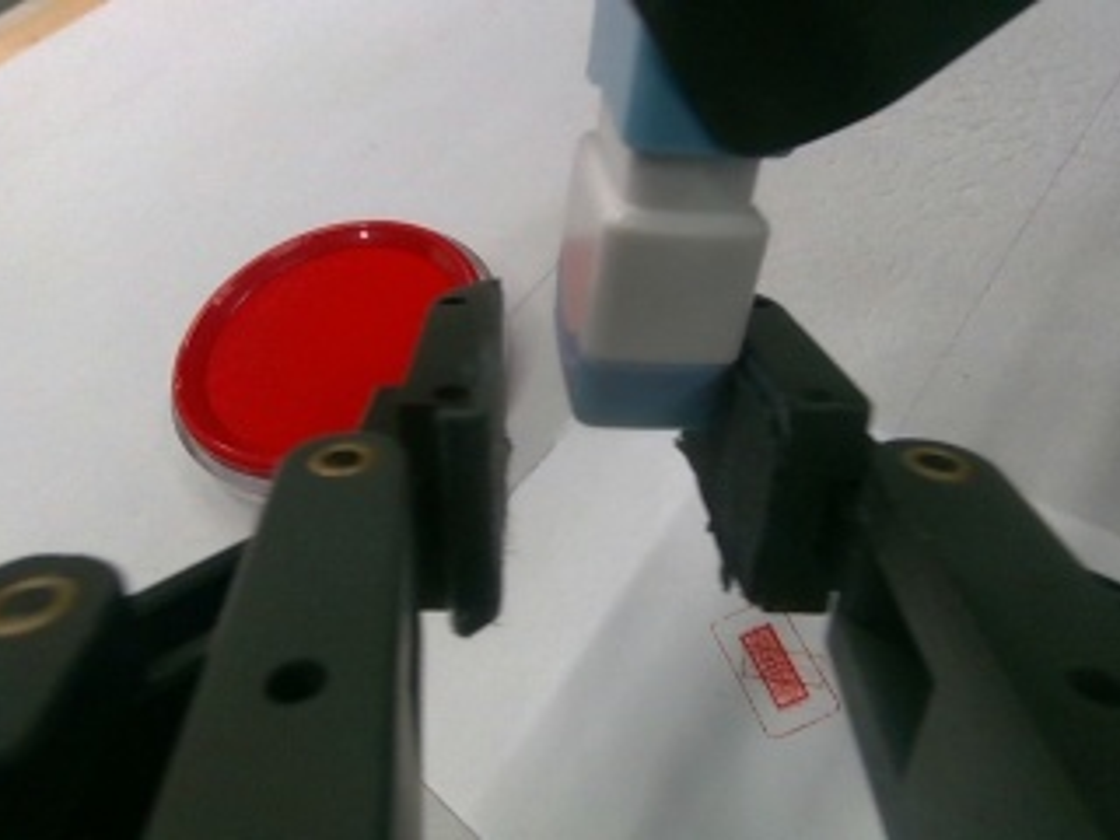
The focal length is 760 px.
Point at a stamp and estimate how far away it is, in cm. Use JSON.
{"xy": [785, 684], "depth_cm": 13.0}
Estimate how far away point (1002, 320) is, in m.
0.17
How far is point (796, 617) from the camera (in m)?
0.14
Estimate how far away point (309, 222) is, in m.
0.23
